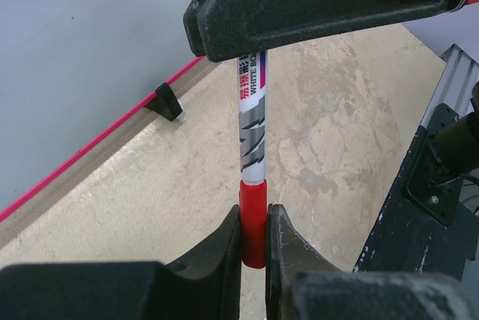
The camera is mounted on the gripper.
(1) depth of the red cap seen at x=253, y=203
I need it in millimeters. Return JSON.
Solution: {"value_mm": 112}
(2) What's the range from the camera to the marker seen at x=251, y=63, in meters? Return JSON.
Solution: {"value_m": 0.091}
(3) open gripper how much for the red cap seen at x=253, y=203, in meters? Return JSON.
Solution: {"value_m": 0.010}
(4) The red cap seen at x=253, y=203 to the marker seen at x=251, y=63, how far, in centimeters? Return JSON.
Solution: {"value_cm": 5.2}
